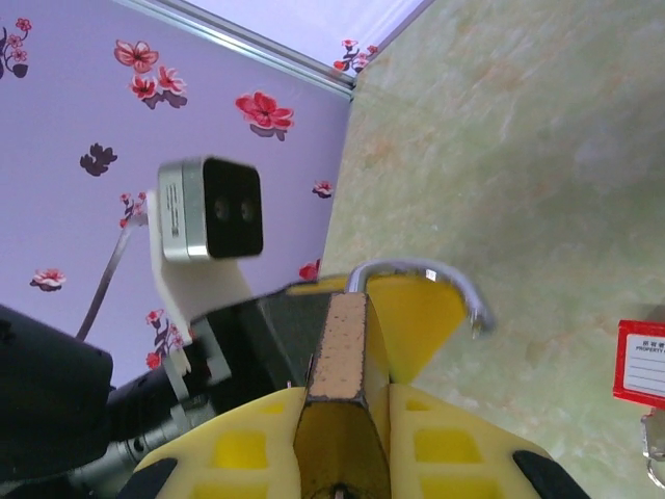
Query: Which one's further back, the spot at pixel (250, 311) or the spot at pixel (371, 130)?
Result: The spot at pixel (371, 130)
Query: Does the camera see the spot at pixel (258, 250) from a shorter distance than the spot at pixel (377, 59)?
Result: Yes
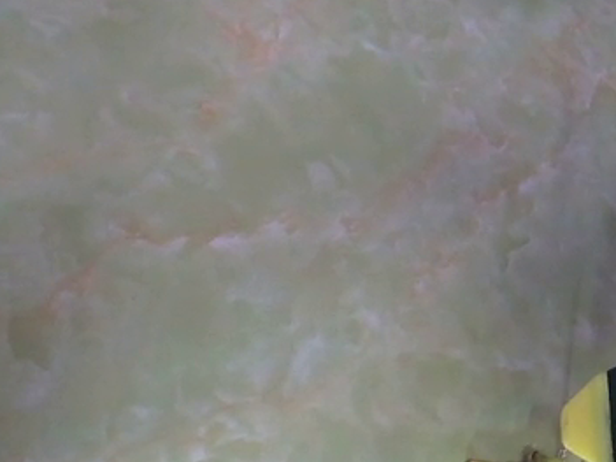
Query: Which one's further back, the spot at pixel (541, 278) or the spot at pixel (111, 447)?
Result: The spot at pixel (541, 278)
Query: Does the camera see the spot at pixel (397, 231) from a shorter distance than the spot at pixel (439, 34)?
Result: Yes
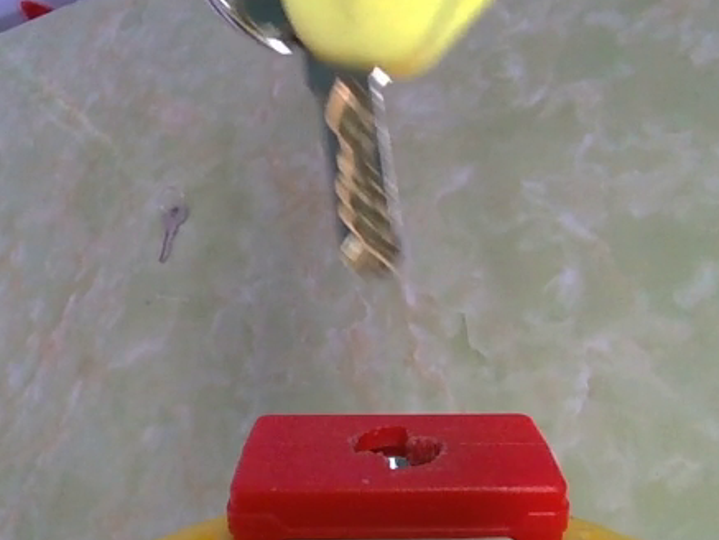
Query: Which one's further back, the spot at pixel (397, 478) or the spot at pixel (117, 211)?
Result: The spot at pixel (117, 211)
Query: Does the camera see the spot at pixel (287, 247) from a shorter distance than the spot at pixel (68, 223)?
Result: Yes
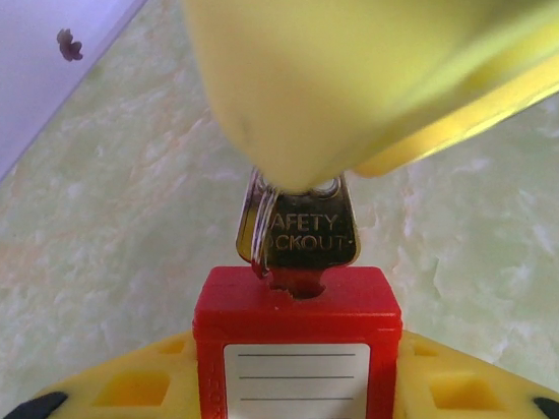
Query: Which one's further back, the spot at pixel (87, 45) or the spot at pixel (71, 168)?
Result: The spot at pixel (87, 45)
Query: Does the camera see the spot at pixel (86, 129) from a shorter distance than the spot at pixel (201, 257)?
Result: No
